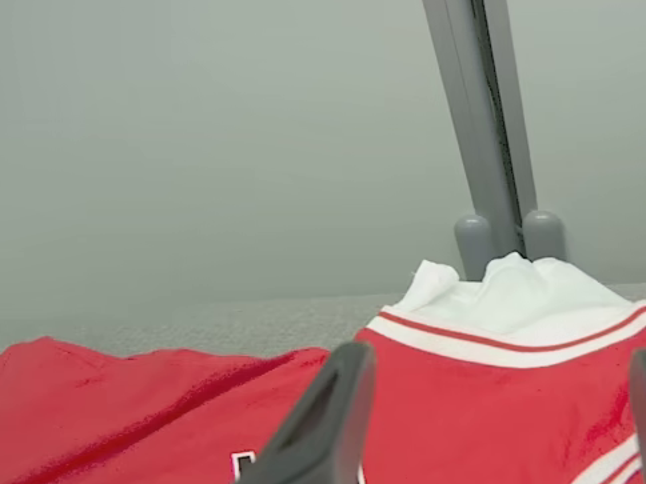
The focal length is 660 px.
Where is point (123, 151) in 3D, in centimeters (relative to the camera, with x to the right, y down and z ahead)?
(-19.7, -9.0, 76.8)

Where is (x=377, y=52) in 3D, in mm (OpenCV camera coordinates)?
(48, -162, 591)

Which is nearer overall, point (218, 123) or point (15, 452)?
point (15, 452)

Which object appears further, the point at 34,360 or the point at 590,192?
the point at 590,192

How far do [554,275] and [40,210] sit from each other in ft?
2.237

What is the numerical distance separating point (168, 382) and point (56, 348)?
0.117m

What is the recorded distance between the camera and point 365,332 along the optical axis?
1.149 feet

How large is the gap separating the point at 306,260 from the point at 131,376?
401 millimetres

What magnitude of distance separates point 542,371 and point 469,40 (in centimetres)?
35.5

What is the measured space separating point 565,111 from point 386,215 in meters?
0.216

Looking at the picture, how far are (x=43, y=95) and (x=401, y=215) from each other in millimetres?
372

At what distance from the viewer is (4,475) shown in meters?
0.349

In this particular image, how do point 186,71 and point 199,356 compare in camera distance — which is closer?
point 199,356

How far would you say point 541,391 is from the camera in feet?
0.914

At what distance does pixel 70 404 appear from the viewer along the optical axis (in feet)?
1.277

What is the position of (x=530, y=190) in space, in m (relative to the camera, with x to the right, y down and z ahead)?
(0.195, -0.053, 0.612)

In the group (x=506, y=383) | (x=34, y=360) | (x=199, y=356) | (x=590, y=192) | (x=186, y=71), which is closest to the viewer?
(x=506, y=383)

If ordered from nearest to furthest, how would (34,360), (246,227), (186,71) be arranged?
(34,360) < (186,71) < (246,227)

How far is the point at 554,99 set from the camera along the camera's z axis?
0.549 metres

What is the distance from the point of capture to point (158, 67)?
68.9 centimetres

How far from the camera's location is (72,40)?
2.321 feet

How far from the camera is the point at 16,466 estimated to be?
1.150 feet

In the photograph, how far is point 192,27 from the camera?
64.8 cm
